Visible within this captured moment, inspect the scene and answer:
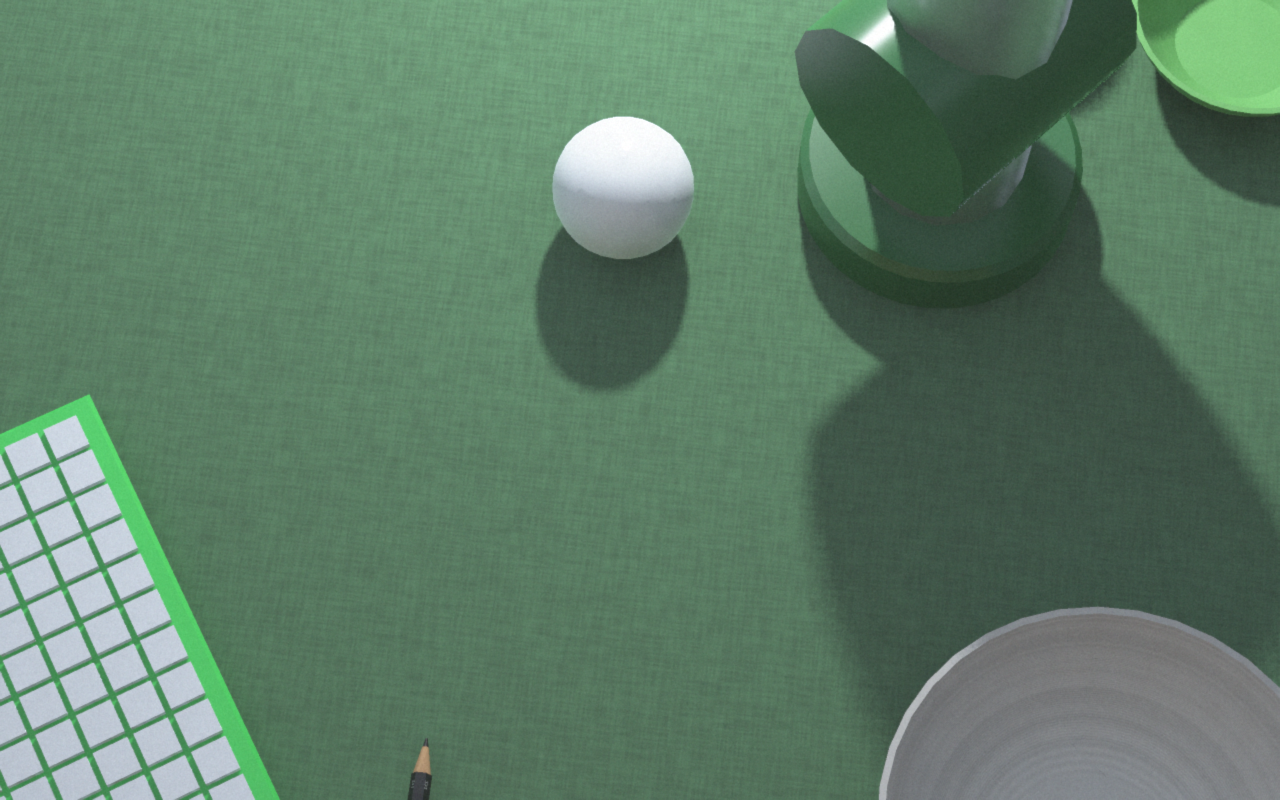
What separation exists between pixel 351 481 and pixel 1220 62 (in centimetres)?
47.6

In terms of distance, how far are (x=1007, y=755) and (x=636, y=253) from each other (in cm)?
28.6

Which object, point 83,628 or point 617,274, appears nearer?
point 83,628

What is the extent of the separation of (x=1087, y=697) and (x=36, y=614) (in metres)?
0.464

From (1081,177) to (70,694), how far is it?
0.522 meters

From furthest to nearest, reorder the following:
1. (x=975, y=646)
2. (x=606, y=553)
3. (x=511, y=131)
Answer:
(x=511, y=131), (x=606, y=553), (x=975, y=646)

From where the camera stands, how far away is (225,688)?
43.66 inches

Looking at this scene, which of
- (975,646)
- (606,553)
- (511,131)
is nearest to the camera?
(975,646)

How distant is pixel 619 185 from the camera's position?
1.156 meters

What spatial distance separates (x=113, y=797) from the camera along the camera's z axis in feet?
3.558

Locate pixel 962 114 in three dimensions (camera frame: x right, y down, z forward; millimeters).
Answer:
(135, -119, 1057)

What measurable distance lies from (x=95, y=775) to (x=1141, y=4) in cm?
61.6

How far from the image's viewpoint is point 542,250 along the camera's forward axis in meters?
1.213

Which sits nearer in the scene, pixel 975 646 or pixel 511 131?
pixel 975 646

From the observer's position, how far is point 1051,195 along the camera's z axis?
1187 mm

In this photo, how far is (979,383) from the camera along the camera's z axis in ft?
3.888

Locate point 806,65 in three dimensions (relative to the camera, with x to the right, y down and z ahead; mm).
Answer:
(73, -147, 1113)

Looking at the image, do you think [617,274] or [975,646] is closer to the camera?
[975,646]

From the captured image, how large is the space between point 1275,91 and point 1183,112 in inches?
1.82

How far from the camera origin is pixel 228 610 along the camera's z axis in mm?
1137

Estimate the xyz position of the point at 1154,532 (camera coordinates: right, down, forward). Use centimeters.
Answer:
(23.5, 6.1, 115.5)

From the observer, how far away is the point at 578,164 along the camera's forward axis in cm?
116.4

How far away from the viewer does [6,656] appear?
111.3 cm
